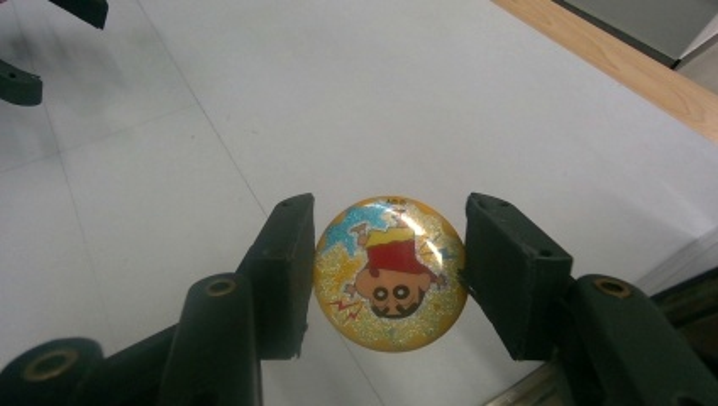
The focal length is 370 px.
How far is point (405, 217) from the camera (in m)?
0.089
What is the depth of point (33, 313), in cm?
17.8
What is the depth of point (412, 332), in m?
0.079
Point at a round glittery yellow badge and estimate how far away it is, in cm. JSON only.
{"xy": [390, 291], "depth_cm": 8.2}
